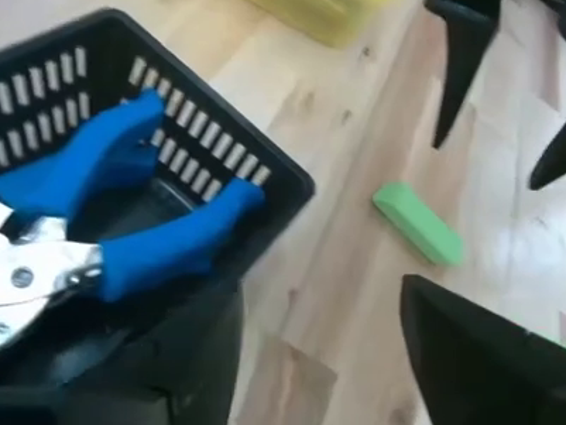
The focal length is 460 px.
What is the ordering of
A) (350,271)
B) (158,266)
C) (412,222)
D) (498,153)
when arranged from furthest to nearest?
(498,153) → (412,222) → (350,271) → (158,266)

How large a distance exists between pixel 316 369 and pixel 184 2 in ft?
0.760

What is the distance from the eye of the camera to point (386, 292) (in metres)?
0.241

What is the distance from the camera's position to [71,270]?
5.48 inches

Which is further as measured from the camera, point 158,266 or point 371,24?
point 371,24

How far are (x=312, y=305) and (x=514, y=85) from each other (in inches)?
12.77

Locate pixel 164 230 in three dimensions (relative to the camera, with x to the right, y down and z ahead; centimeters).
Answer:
(-4.1, 0.6, 15.9)

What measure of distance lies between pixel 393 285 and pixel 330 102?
12.5cm

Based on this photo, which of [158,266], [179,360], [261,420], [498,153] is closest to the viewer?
[179,360]

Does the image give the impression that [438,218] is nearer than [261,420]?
No

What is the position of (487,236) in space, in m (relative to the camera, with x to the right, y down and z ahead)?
(0.134, 0.016, 0.298)

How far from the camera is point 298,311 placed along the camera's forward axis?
0.215m

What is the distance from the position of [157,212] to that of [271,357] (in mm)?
82

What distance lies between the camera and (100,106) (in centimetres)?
20.2

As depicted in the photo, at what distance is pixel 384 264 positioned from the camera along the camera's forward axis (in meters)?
0.250

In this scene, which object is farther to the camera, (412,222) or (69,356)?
(412,222)

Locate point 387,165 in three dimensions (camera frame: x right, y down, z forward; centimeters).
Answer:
(6.6, -3.0, 29.1)

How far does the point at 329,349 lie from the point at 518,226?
18.5cm

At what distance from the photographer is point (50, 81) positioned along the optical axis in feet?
0.582

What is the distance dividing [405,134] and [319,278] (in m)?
0.139

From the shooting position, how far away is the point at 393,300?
0.789ft

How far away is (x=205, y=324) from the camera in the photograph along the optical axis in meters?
0.078

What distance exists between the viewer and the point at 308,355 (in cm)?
20.6
